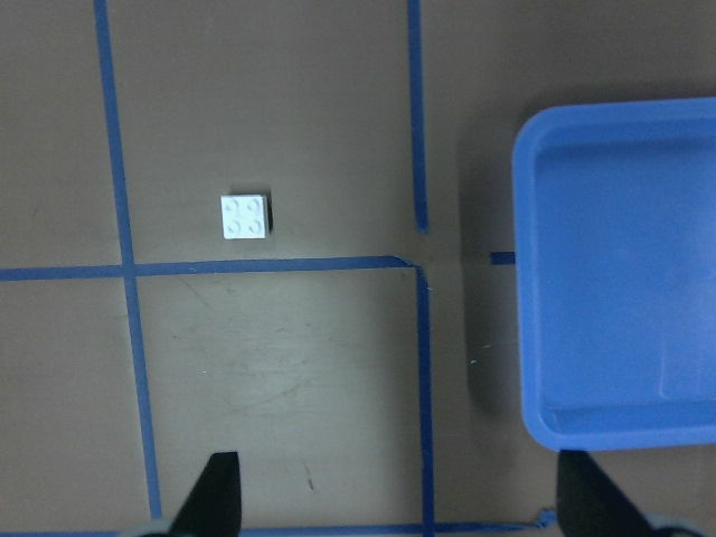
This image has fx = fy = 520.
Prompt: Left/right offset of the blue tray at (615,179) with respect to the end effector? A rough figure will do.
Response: 19 cm right, roughly.

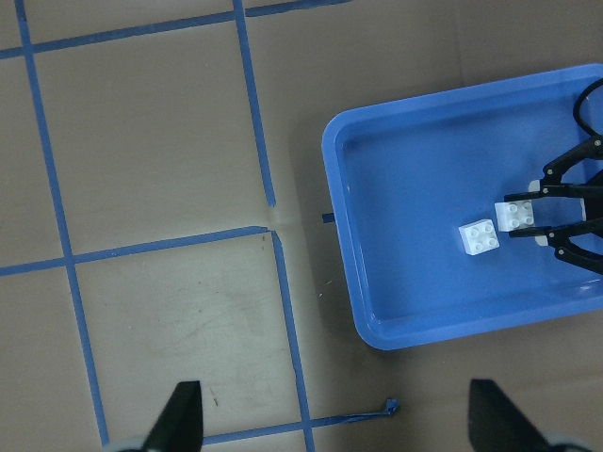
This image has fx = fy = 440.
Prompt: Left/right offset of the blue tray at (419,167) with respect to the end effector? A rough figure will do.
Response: 12 cm right, roughly.

